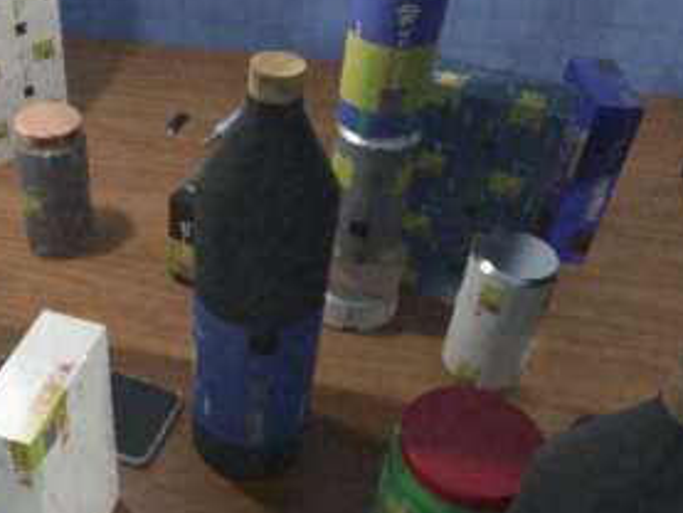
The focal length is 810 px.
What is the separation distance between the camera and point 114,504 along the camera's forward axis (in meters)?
0.554

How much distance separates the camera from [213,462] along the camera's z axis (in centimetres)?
58.7

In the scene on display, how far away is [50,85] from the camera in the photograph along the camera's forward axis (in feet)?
2.882

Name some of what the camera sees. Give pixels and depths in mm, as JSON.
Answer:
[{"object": "can", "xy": [501, 309], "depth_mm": 641}]

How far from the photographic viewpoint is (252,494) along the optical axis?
58.2cm

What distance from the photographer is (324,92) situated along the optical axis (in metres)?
1.084

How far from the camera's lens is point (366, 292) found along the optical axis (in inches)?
28.49

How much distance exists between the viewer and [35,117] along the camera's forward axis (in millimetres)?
689

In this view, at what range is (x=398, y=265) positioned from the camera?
705 mm
